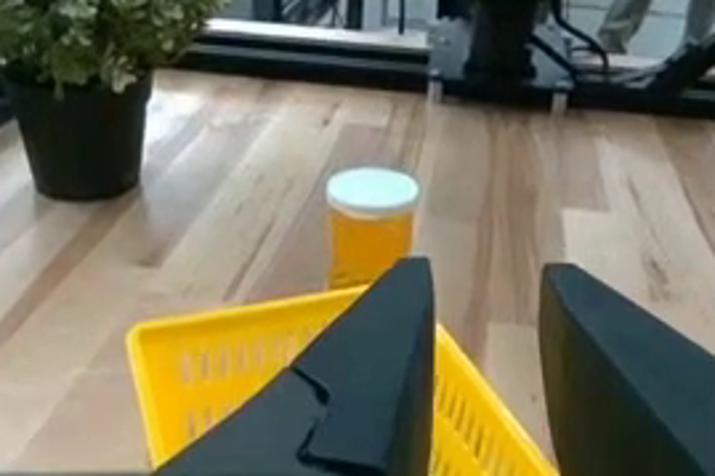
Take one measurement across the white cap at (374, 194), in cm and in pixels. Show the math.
Physical size ≈ 4.3 cm
Endpoints: (328, 194), (418, 194)
Size in the image = 418 - 328 = 90 px
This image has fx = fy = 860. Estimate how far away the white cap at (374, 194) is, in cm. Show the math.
Depth = focal length · physical size / size in the image = 860 · 4.3 / 90 = 41.1 cm
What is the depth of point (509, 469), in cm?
27.5
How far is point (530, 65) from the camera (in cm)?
74.0
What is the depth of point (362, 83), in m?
0.75
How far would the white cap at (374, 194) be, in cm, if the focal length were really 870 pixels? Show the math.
Depth = focal length · physical size / size in the image = 870 · 4.3 / 90 = 41.6 cm
